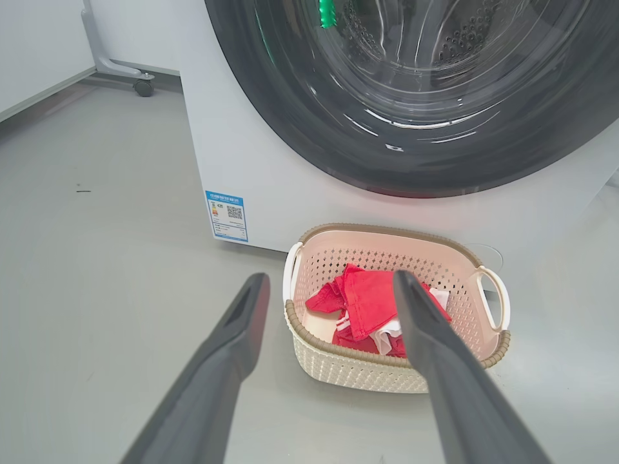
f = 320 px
Can you tell how far point (258, 394) is from the camera (cm)? Number only.
=> 40.9
Tell me how far into the scene point (342, 397) sits, measured from the camera. In cm, please. Number only.
=> 42.6
Camera-to-point (3, 66) range (cm)? Number only.
=> 78.4
Is distance camera to point (73, 29) smaller than 40 centimeters?
=> no
Work out how much farther point (4, 87) lies from the camera than point (317, 310) does. In cm, please. Number only.
=> 29.5
How far off is point (412, 431) from whoever took this picture (cm)? Number only.
=> 41.0
distance point (4, 87) and point (342, 397)
In cm, please. Number only.
=> 106.7
